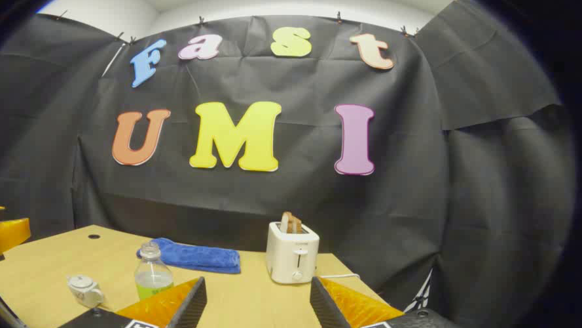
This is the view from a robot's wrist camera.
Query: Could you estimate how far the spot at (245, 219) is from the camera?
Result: Somewhere near 74.7 centimeters.
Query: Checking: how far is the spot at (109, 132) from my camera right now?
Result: Its depth is about 80.6 centimeters.
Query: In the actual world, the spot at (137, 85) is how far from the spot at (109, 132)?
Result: Approximately 34.1 centimeters.
